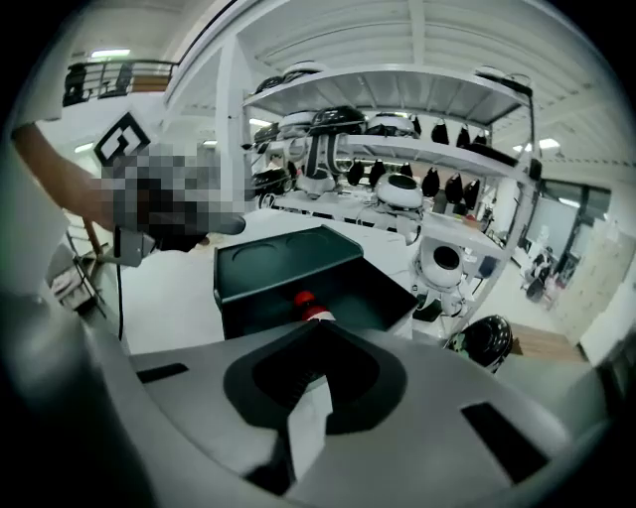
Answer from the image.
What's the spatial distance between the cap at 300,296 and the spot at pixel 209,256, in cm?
32.3 cm.

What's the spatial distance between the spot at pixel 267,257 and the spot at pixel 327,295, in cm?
12.4 cm.

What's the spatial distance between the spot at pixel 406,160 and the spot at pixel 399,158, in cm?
6.0 cm.

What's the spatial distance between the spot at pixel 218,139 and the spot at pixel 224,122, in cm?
17.6 cm.

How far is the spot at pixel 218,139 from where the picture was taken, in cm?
103.5 cm.

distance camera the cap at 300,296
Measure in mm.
213 mm.

